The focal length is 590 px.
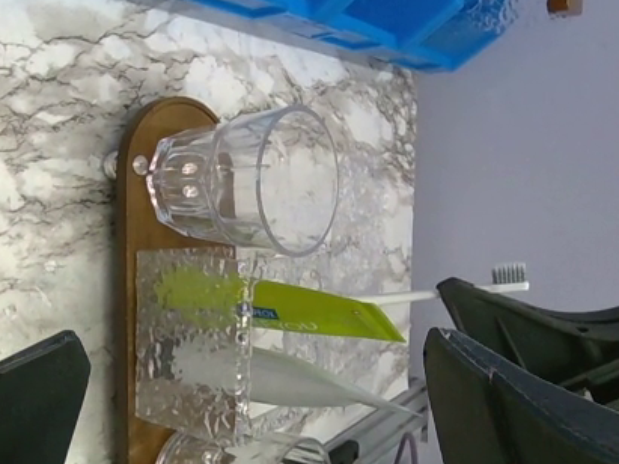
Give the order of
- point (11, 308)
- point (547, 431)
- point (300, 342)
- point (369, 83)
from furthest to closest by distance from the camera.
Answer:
point (369, 83)
point (300, 342)
point (11, 308)
point (547, 431)

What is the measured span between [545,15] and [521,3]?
34 millimetres

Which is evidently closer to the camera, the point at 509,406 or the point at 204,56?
the point at 509,406

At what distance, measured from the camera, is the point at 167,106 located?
0.36 metres

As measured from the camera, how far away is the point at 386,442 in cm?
72.7

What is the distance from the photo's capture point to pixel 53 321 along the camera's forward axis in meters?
0.33

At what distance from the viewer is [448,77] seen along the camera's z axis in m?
0.79

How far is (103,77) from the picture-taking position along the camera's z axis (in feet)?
1.16

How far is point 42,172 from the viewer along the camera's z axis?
32.2 cm

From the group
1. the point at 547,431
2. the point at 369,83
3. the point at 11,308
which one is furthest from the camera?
the point at 369,83

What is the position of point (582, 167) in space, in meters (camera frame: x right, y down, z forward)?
(0.317, -0.074, 0.707)

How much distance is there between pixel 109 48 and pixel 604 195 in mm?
574

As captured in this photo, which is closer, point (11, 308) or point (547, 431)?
point (547, 431)

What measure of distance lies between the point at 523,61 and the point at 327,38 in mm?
342

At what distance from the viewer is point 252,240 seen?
0.32 metres

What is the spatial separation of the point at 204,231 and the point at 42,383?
8.77 inches

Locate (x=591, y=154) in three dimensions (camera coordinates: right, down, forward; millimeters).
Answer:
(325, -89, 701)

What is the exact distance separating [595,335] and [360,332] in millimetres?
141

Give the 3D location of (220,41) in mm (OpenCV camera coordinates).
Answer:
(-66, -140, 443)

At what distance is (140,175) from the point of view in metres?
0.35

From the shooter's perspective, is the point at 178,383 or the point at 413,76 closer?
the point at 178,383

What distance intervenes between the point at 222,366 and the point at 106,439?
0.380 feet

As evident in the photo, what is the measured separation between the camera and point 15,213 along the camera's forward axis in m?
0.31
